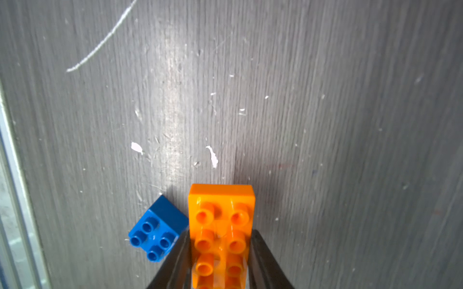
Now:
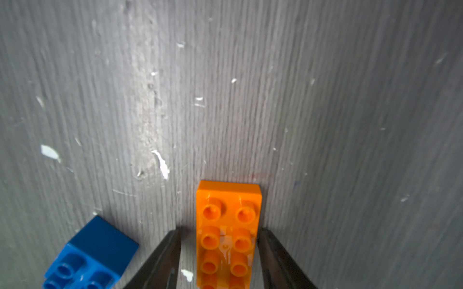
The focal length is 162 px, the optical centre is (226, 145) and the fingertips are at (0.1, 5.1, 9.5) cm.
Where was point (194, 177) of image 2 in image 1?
[235, 166]
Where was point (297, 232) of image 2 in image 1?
[316, 213]
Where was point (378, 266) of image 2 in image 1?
[390, 248]
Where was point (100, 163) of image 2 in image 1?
[169, 155]
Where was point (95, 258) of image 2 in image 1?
[165, 222]
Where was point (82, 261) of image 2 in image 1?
[156, 223]
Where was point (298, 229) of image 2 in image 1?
[317, 210]
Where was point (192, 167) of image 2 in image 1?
[234, 158]
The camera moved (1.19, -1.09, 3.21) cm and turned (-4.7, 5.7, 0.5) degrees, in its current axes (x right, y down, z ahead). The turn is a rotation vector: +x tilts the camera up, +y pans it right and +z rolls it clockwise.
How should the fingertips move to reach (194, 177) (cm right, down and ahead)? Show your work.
Match in image 1: (235, 166)
Lens distortion: small
With the camera's turn undone = (235, 166) rotated by (4.7, -5.7, -0.5) degrees = (219, 153)
Disparity in x = 219 - 194 = 25 px
Pixels from centre = 219 - 226 = -7 px
Depth = (focal length × move right - pixels from centre × move ahead) / disparity = (162 × 1.19 - (-7) × 3.21) / 25 = (192.78 - (-22.47)) / 25 = 215.25 / 25 = 8.6 cm
Right of the camera = (x - centre x) × depth / focal length = (194 - 226) × 8.6 / 162 = -1.7 cm
Down from the camera = (y - centre y) × depth / focal length = (177 - 145) × 8.6 / 162 = 1.7 cm
From the fingertips = (right, down, depth) - fingertips = (-1.7, 1.7, 8.6) - (0.1, 5.1, 9.5) = (-1.8, -3.4, -0.9) cm
Between the fingers? no
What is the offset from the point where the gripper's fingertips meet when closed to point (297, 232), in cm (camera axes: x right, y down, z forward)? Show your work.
Match in image 1: (316, 213)
Lens distortion: small
With the camera's turn undone = (316, 213) rotated by (4.7, -5.7, -0.5) degrees = (294, 194)
Disparity in y = 194 - 232 = -38 px
Pixels from centre = 194 - 145 = 49 px
Depth = (focal length × move down - pixels from centre × move ahead) / disparity = (162 × (-1.09) - 49 × 3.21) / (-38) = (-176.58 - 157.29) / (-38) = -333.87 / (-38) = 8.8 cm
Right of the camera ≈ 3.9 cm
Down from the camera ≈ 4.4 cm
From the fingertips = (right, down, depth) - fingertips = (3.9, 4.4, 8.8) - (0.1, 5.1, 9.5) = (3.8, -0.7, -0.7) cm
Between the fingers? maybe
